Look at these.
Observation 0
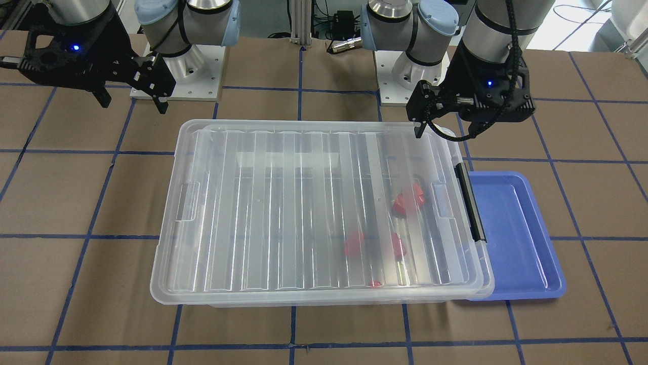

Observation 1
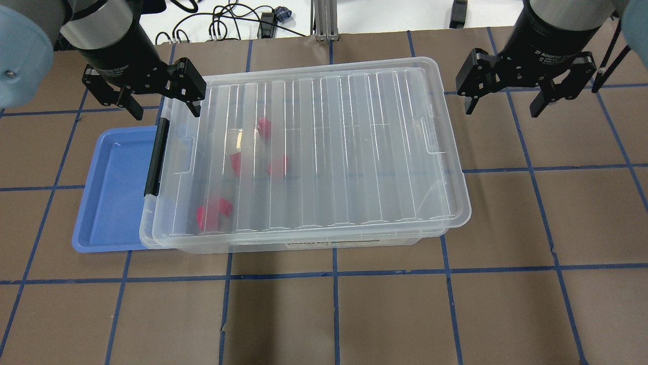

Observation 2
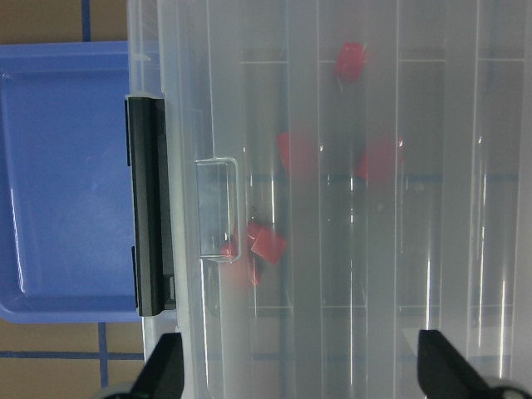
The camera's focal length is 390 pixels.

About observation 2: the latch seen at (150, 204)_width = 27 mm
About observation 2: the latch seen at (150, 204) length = 173 mm
